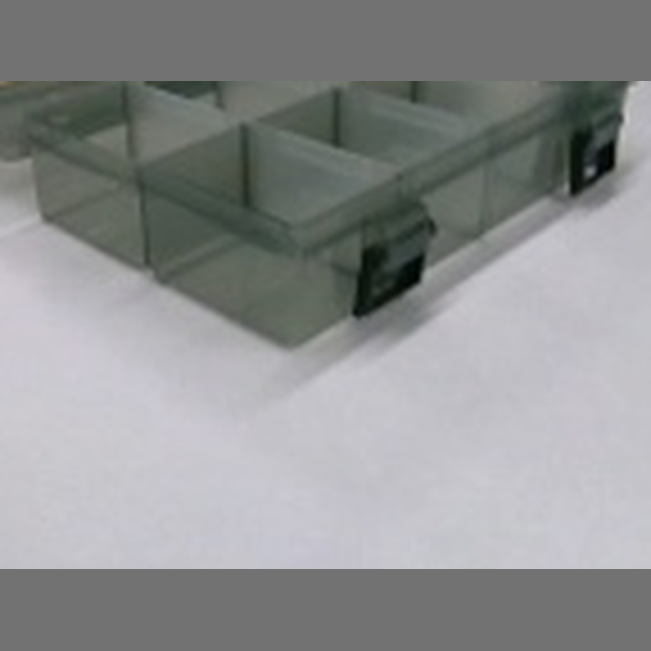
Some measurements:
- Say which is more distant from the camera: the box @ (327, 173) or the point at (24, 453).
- The box @ (327, 173).
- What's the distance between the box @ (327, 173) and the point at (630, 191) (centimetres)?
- 13.1 cm.
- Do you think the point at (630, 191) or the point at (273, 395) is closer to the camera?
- The point at (273, 395).
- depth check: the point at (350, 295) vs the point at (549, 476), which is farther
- The point at (350, 295).
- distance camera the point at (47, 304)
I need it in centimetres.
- 30.2 cm.
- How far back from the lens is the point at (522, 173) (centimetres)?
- 34.9 cm.
